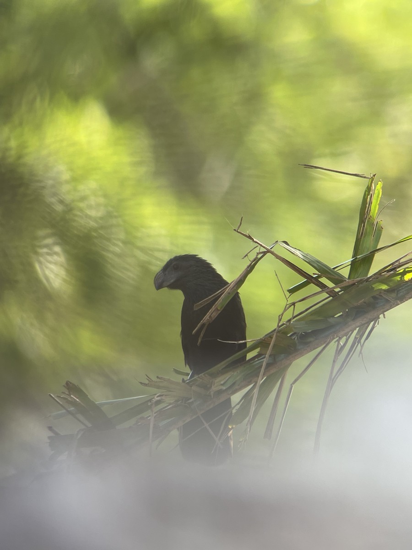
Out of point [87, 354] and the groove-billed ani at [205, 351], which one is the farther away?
Point [87, 354].
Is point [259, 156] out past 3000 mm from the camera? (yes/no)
No.
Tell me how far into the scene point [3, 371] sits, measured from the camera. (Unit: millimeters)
1131 mm.
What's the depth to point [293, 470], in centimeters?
93.8 cm.
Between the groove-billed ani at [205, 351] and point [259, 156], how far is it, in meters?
0.324 m.
